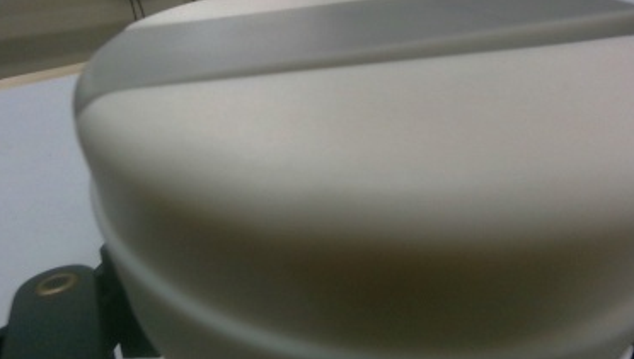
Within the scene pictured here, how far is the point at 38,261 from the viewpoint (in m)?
0.175

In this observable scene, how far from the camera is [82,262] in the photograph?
0.566ft

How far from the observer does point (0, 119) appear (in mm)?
280

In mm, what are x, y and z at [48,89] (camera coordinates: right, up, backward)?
(-237, 80, -318)

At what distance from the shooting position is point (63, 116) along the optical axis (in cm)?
28.1

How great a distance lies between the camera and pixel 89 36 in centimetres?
121.2

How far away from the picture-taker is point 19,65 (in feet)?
3.766

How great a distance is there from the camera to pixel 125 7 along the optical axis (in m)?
1.228

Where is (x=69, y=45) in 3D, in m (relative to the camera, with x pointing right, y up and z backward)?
(-0.822, 0.447, -1.193)

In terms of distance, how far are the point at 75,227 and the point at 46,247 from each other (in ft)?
0.051

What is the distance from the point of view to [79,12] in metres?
1.162

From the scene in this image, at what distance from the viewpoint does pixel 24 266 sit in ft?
0.566

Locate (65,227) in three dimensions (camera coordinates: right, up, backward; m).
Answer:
(-0.132, -0.025, -0.191)
